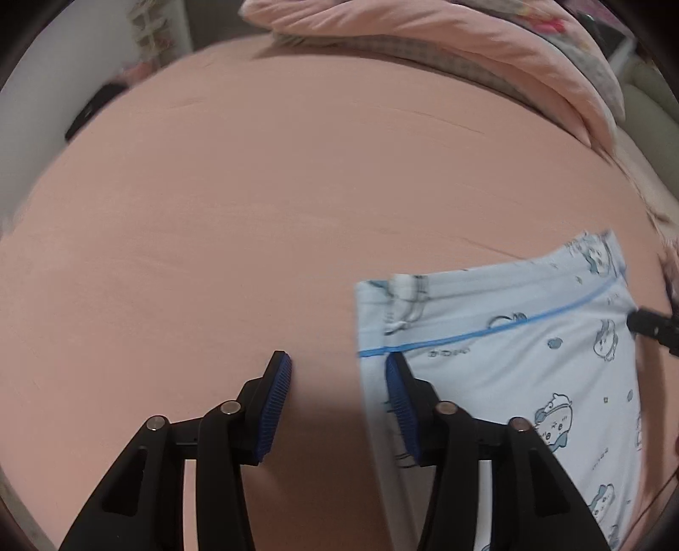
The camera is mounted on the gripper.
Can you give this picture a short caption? A black gripper with blue finger pads reaches over a pale, cartoon-print cloth lying on a pinkish-orange surface.
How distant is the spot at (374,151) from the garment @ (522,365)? I'd say 0.214m.
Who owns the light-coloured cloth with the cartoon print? I can't tell from the photo who owns it.
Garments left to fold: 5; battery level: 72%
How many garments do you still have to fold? I have 5 garments left to fold.
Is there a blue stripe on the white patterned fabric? Yes, a blue stripe runs across the fabric near its top edge.
